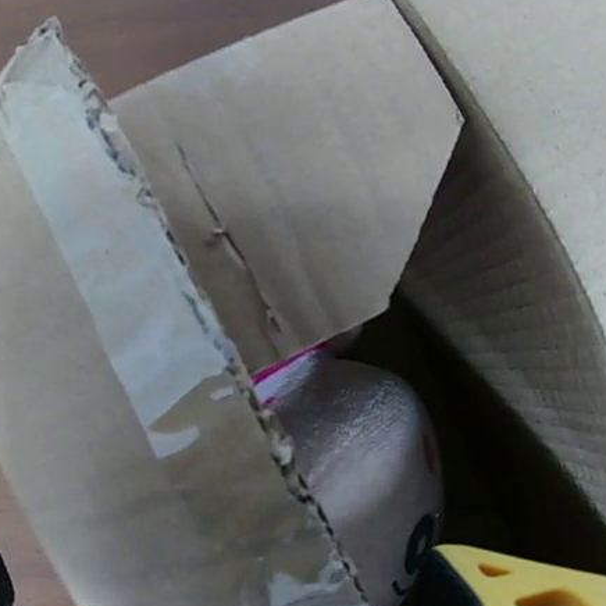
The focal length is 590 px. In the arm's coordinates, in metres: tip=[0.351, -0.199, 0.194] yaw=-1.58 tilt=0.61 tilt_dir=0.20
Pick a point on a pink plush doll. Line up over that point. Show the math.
Pink plush doll: pixel (367, 466)
Spot straight below the gripper: (274, 433)
Error right in the picture ≈ 0.033 m
Error up in the picture ≈ 0.002 m
Picture right, in the arm's axes = (cos(yaw), sin(yaw)) = (cos(-1.58), sin(-1.58)) = (-0.009, -1.000)
Picture up, in the arm's axes = (-sin(yaw), cos(yaw)) = (1.000, -0.009)
Move = error right × picture right + error up × picture up = 0.033 × (-0.009, -1.000) + 0.002 × (1.000, -0.009) = (0.002, -0.033) m
Target = tip + move = (0.351, -0.199) + (0.002, -0.033) = (0.353, -0.232) m
Distance to move = √(0.002² + (-0.033)²) = 0.033 m
Lined up before moving (within 0.02 m)? 0.033 ≥ 0.02, so no
